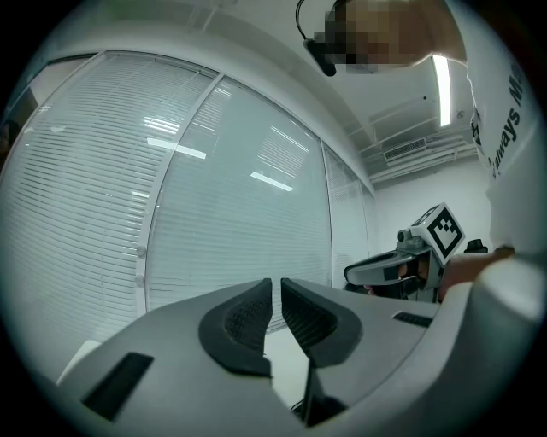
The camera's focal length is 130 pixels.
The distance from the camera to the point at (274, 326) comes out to 0.541 m.
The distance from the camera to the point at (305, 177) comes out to 0.919 m.
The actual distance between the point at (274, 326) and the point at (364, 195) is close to 2.183 m.
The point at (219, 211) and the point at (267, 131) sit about 0.639 m from each other.
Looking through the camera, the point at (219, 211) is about 0.509 m away.
